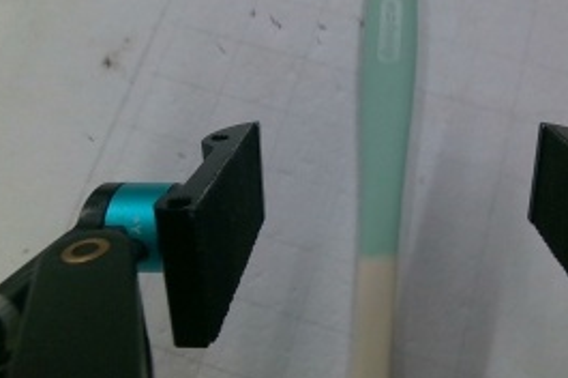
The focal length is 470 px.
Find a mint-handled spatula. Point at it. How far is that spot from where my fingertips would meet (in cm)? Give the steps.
Where the fingertips would meet: at (393, 164), depth ≈ 11.4 cm
Mint-handled spatula: at (384, 142), depth ≈ 15.1 cm
Ahead = object depth - fingertip depth = 15.1 - 11.4 = 3.7 cm
Right of the fingertips ≈ 0.0 cm
Down from the fingertips ≈ -0.4 cm
Total distance = √(ahead² + right² + down²) = √(3.7² + 0.0² + (-0.4)²) = 3.7 cm
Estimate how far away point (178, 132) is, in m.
0.154
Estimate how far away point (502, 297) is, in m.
0.138
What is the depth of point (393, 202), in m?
0.146
